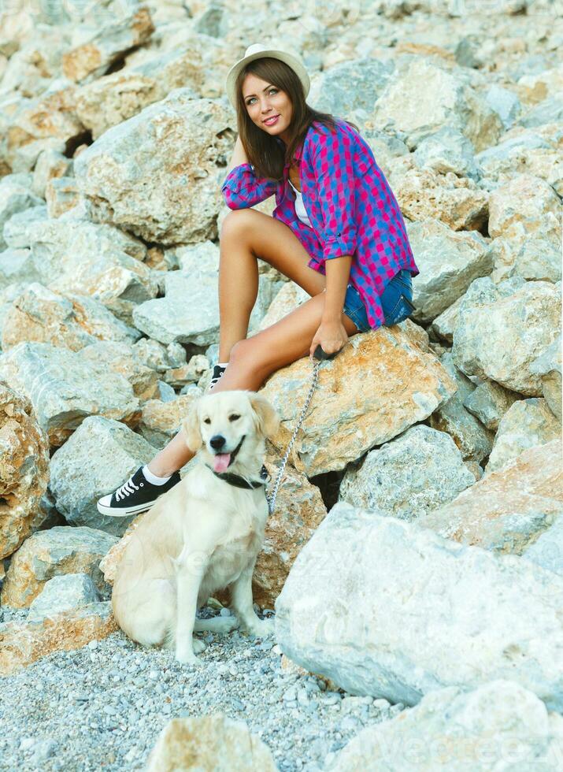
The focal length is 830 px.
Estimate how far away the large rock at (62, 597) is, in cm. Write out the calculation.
Edges: (26, 616), (98, 593)
Real size ≈ 38.0 cm
Size in the image = √((98 − 26)² + (616 − 593)²) = 76 px
Distance from the camera = focal length × real size ÷ size in the image = 830 × 38.0 ÷ 76 = 415.0 cm
